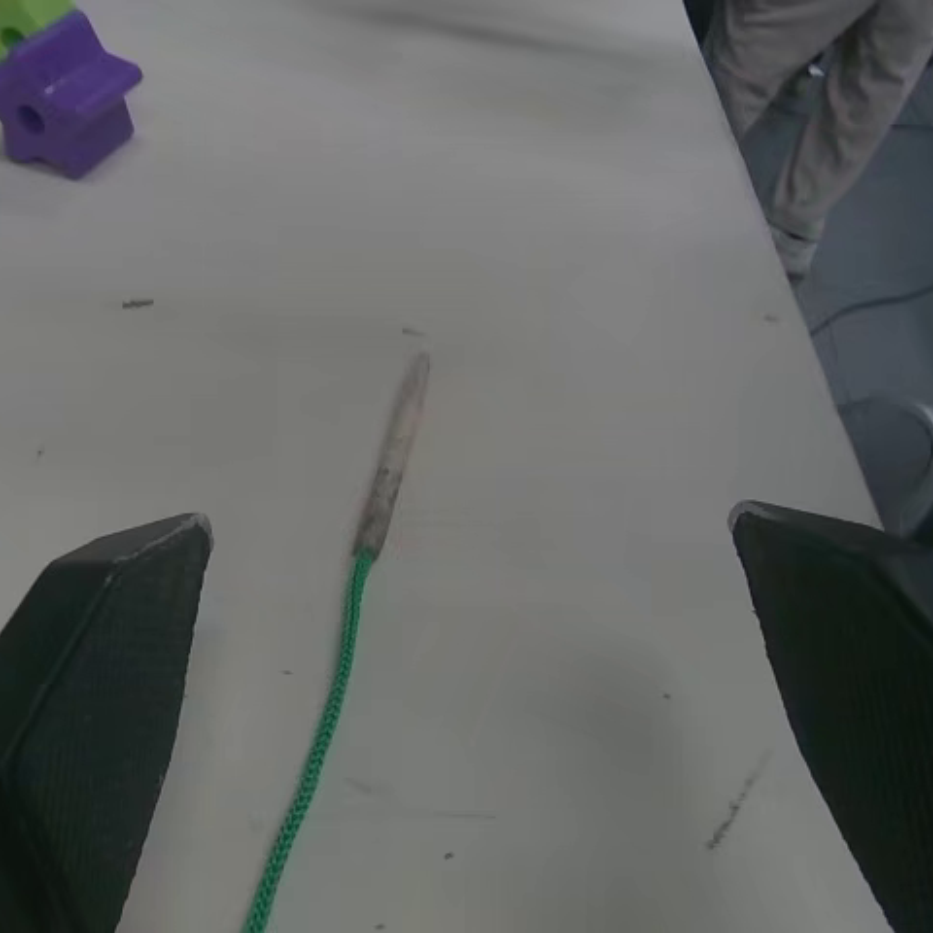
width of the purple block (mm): 37
